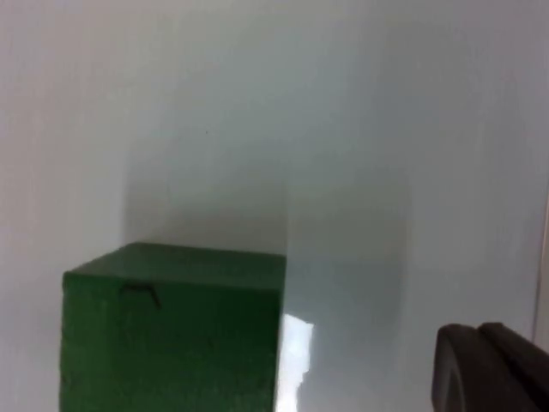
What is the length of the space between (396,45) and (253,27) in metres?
0.044

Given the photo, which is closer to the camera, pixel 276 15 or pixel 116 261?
pixel 116 261

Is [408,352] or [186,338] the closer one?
[186,338]

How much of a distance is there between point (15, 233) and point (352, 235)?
0.110 meters

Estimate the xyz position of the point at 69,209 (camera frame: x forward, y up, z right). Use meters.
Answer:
(0.172, 0.004, -0.066)

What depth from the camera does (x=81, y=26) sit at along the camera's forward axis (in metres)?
0.166

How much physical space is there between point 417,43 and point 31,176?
0.423ft

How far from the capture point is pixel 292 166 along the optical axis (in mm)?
165

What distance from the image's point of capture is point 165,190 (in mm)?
169

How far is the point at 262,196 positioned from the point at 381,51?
0.057 metres

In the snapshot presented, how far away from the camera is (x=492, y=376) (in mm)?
93

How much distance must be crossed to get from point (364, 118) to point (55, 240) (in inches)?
4.24

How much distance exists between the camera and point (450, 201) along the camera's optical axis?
6.42 inches

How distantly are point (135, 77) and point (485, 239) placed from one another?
12.1cm

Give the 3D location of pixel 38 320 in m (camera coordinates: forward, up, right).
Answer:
(0.176, -0.033, -0.079)

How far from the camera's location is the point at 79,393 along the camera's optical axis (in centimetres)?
12.3

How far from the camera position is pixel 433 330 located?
0.167 m

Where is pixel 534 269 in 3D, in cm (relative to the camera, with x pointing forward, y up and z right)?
(16.4, -1.5, 8.1)

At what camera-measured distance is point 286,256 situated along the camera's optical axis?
168 millimetres

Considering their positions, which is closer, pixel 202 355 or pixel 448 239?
pixel 202 355

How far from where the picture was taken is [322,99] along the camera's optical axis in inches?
6.41
